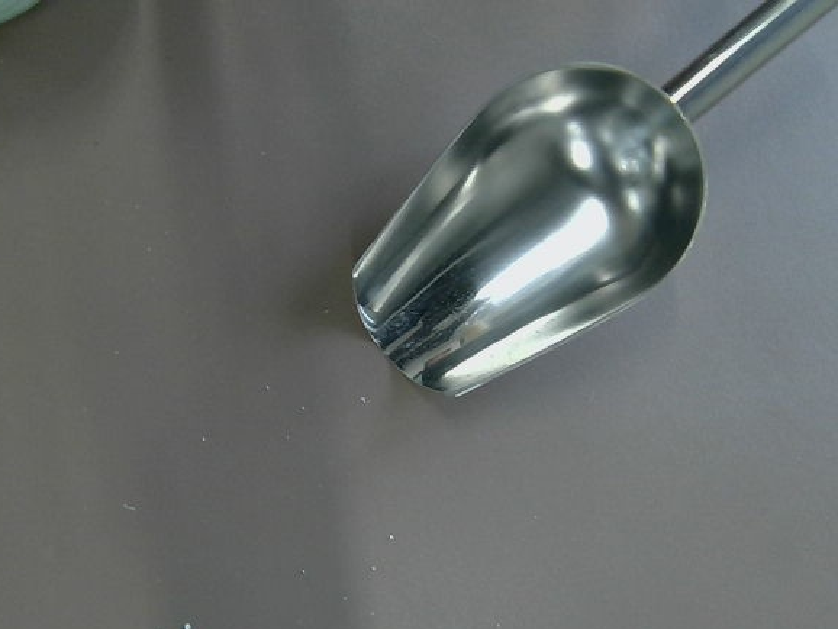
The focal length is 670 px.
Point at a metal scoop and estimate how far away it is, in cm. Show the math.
Pixel: (558, 206)
Edge pixels: (514, 85), (685, 248)
Size in pixels = √((685 − 514)² + (248 − 85)²) = 236 px
True size ≈ 9.3 cm
Depth = focal length × true size / size in pixels = 670 × 9.3 / 236 = 26.4 cm
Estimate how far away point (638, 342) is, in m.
0.30
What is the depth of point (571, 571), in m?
0.30
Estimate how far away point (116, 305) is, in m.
0.31
